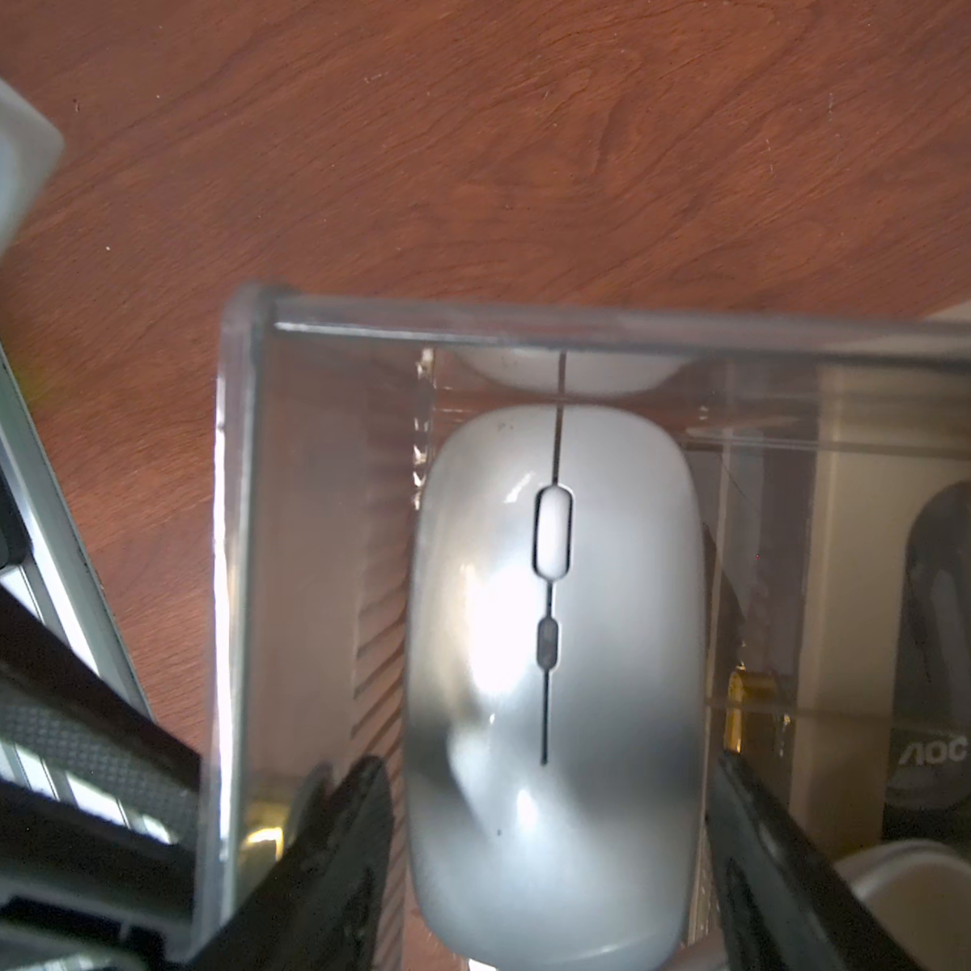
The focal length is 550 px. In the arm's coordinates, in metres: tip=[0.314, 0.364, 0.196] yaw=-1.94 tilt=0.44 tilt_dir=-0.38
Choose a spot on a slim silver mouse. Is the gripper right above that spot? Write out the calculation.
Slim silver mouse: at (494, 794)
Where the gripper would land: (560, 790)
Error right in the picture: about -0.012 m
Error up in the picture: about 0.000 m
Picture right, in the arm's axes = (cos(yaw), sin(yaw)) = (cos(-1.94), sin(-1.94)) = (-0.361, -0.933)
Picture up, in the arm's axes = (-sin(yaw), cos(yaw)) = (0.933, -0.361)
Move = error right * picture right + error up * picture up = -0.012 * (-0.361, -0.933) + 0.000 * (0.933, -0.361) = (0.004, 0.011) m
New position = tip + move = (0.314, 0.364) + (0.004, 0.011) = (0.318, 0.375) m
Distance to move = sqrt(0.004^2 + 0.011^2) = 0.012 m
Lined up (within 0.02 m)? 0.012 < 0.02, so yes
